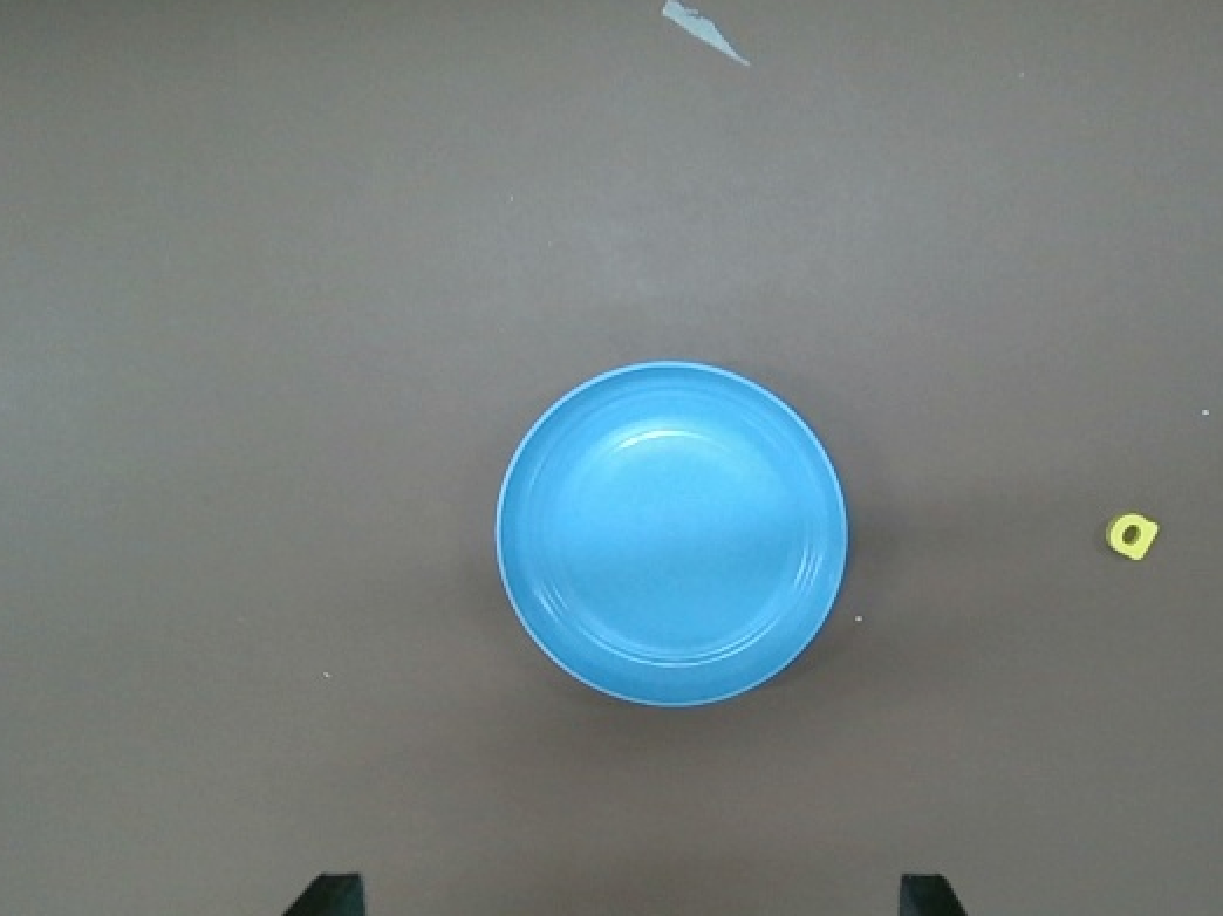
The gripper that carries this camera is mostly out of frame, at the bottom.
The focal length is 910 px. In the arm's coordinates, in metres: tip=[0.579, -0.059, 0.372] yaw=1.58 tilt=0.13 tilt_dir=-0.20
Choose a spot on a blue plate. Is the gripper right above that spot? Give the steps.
Blue plate: pixel (671, 511)
Going straight down, the gripper lands at: (690, 519)
Offset right in the picture ~ -0.011 m
Offset up in the picture ~ 0.004 m
Picture right, in the arm's axes = (cos(yaw), sin(yaw)) = (cos(1.58), sin(1.58)) = (-0.009, 1.000)
Picture up, in the arm's axes = (-sin(yaw), cos(yaw)) = (-1.000, -0.009)
Move = offset right * picture right + offset up * picture up = -0.011 * (-0.009, 1.000) + 0.004 * (-1.000, -0.009) = (-0.004, -0.011) m
Target = tip + move = (0.579, -0.059) + (-0.004, -0.011) = (0.575, -0.070) m
Length of the move = sqrt((-0.004)**2 + (-0.011)**2) = 0.012 m
Lined up (within 0.02 m)? 0.012 < 0.02, so yes
